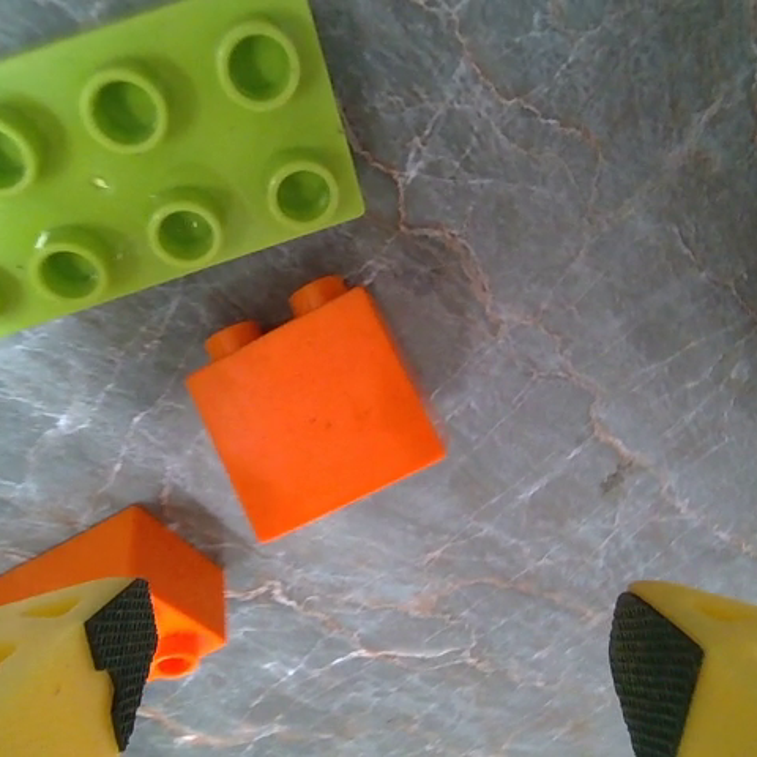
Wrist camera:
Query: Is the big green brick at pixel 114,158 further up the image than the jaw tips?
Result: Yes.
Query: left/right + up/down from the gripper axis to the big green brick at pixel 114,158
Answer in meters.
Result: Go 0.033 meters to the left and 0.063 meters up.
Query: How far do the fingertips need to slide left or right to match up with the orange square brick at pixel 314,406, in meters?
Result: About 0.010 meters to the left.
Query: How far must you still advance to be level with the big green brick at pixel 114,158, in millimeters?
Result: Around 11 millimeters to go.
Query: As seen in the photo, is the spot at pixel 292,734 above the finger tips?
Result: No.
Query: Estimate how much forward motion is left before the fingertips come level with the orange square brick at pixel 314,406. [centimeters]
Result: Roughly 1.3 centimeters ahead of the tips.
